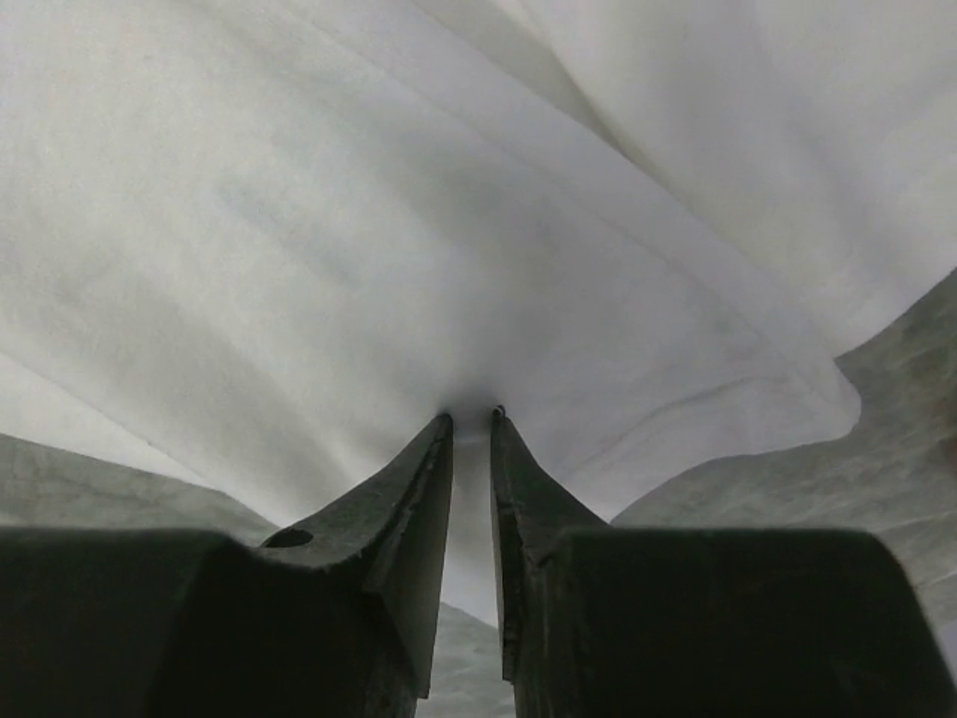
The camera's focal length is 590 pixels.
Measure the sideways offset of the white cloth at (304, 228) from the jaws. (in inches) Number only. Use signs: + is right.
-1.2
The white cloth at (304, 228) — how far ahead of the fingertips along the approach axis in inches? Number only.
0.4
